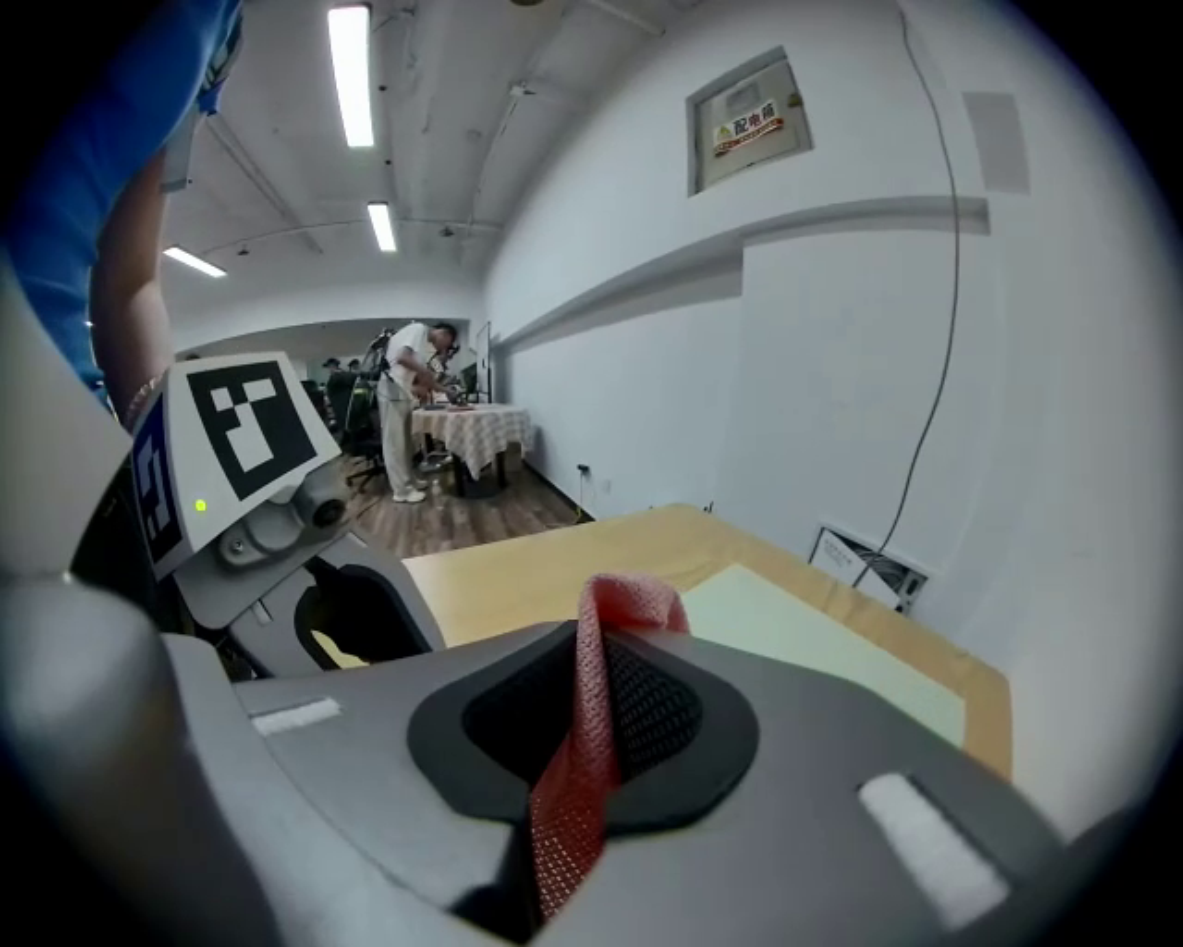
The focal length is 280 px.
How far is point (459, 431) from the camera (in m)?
1.91
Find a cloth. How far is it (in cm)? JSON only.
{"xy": [483, 431], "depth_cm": 196.4}
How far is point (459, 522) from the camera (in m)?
1.91
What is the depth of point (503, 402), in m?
3.72
